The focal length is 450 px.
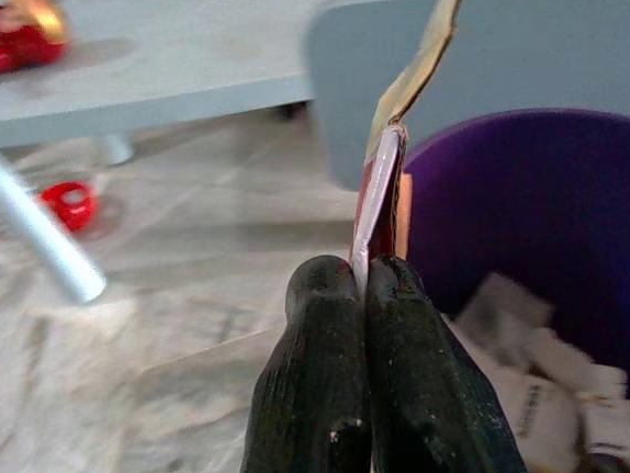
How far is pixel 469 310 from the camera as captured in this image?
0.439 metres

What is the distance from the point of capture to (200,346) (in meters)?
0.887

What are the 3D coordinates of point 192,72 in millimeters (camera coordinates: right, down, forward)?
(-171, -228, 627)

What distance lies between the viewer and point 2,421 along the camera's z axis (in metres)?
0.829

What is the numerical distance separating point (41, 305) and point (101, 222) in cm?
23.6

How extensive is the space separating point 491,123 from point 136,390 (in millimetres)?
794

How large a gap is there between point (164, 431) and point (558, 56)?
0.807m

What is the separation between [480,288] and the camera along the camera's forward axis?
1.435ft

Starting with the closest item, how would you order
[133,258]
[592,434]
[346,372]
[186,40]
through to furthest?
[346,372]
[592,434]
[186,40]
[133,258]

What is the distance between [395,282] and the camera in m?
0.079

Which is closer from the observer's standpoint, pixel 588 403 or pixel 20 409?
pixel 588 403

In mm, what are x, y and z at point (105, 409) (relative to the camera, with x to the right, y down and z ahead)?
(-387, 321, 825)

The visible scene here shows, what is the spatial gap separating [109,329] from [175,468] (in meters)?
0.322

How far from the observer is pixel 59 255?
0.847 metres

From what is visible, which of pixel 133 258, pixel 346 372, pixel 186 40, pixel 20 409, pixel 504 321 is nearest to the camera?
pixel 346 372

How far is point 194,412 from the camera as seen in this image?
81.0 centimetres

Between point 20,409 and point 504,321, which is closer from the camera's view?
point 504,321

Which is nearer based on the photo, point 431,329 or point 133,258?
point 431,329

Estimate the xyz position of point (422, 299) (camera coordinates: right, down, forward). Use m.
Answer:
(0.018, 0.010, 0.074)

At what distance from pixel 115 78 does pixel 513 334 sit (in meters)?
0.606

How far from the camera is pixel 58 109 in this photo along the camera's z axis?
603mm

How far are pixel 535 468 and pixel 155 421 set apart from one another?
2.214 ft

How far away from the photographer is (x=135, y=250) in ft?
3.413
